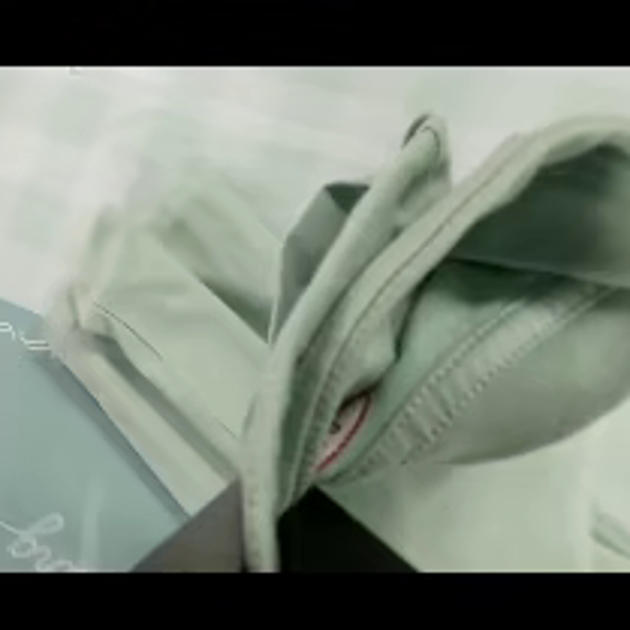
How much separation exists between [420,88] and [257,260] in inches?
5.35

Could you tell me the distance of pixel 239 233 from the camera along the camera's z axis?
1.368 feet

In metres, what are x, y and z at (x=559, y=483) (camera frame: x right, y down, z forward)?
(0.119, 0.083, 0.343)

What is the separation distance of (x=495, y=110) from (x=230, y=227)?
6.43 inches

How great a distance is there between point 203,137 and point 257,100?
41mm

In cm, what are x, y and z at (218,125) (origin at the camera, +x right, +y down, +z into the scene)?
(-6.2, -12.1, 44.4)

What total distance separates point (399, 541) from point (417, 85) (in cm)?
25.6

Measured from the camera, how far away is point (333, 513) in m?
0.160

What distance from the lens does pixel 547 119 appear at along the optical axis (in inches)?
15.41

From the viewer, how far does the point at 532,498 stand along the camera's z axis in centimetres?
34.1

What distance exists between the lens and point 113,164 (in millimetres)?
455

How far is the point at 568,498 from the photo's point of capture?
1.115 feet

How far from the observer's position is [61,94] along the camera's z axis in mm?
477

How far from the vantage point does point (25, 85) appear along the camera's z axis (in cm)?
48.5

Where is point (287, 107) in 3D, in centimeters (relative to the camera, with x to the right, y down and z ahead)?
(-1.7, -12.8, 43.4)

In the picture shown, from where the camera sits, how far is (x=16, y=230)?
45.4 centimetres

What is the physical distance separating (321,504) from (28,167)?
0.391 metres

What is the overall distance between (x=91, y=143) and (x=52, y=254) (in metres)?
0.081
